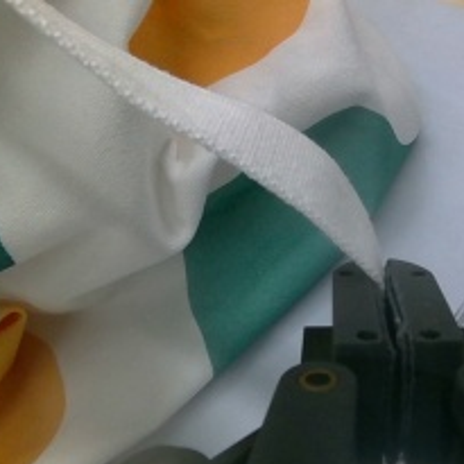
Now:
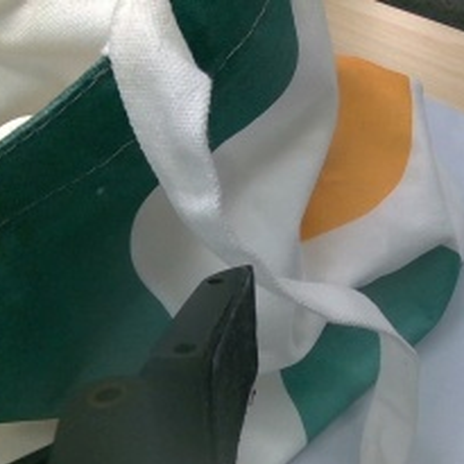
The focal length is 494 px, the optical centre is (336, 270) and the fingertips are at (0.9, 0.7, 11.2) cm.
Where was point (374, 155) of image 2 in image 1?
[269, 4]
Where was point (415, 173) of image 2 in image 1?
[317, 15]
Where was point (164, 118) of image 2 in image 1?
out of view
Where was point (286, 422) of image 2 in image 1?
[191, 347]
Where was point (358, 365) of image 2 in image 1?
[275, 275]
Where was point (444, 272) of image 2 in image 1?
[373, 148]
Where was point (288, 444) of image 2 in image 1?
[193, 373]
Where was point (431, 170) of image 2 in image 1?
[338, 9]
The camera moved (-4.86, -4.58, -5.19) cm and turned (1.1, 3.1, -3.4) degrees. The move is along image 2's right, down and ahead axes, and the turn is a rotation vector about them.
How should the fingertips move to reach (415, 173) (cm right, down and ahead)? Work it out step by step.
Same point in image 1: (317, 15)
Lens distortion: small
Corrected for the turn = (317, 15) rotated by (-1.1, -3.1, 3.4) degrees = (305, 25)
Shift in y = 25 − 173 = -148 px
Pixels from centre = 25 − 270 = -245 px
Depth = (focal length × move down − pixels from centre × move ahead) / shift = (494 × (-4.58) − (-245) × (-5.19)) / (-148) = (-2262.52 − 1271.55) / (-148) = -3534.07 / (-148) = 23.9 cm
Right of the camera = (x − centre x) × depth / focal length = (415 − 336) × 23.9 / 494 = 3.8 cm
Down from the camera = (y − centre y) × depth / focal length = (173 − 270) × 23.9 / 494 = -4.7 cm
From the fingertips = (right, down, depth) − fingertips = (3.8, -4.7, 23.9) − (0.9, 0.7, 11.2) = (2.9, -5.4, 12.7) cm
Would closing now pinch that exact spot? no
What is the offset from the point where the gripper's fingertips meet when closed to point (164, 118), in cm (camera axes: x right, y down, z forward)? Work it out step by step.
Same point in image 1: out of view, so can't triangulate
Depth ≈ 10.1 cm
Right of the camera = (x − centre x) × depth / focal length = (164 − 336) × 10.1 / 494 = -3.5 cm
Down from the camera = (y − centre y) × depth / focal length = (118 − 270) × 10.1 / 494 = -3.1 cm
From the fingertips = (right, down, depth) − fingertips = (-3.5, -3.1, 10.1) − (0.9, 0.7, 11.2) = (-4.4, -3.8, -1.1) cm
Would closing now pinch that exact spot? no
